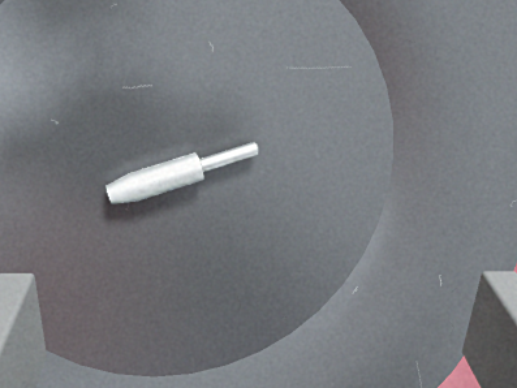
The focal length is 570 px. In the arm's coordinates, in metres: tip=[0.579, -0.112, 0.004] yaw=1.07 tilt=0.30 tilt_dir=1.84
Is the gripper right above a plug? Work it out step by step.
Plug: pixel (173, 173)
Spot straight below the gripper: (183, 186)
Error right in the image ≈ -0.004 m
Error up in the image ≈ 0.006 m
Image right, in the arm's axes = (cos(yaw), sin(yaw)) = (cos(1.07), sin(1.07)) = (0.480, 0.877)
Image up, in the arm's axes = (-sin(yaw), cos(yaw)) = (-0.877, 0.480)
Move = error right × image right + error up × image up = -0.004 × (0.480, 0.877) + 0.006 × (-0.877, 0.480) = (-0.007, -0.001) m
New position = tip + move = (0.579, -0.112) + (-0.007, -0.001) = (0.572, -0.113) m
Distance to move = √((-0.007)² + (-0.001)²) = 0.007 m
Lined up (within 0.02 m)? 0.007 < 0.02, so yes
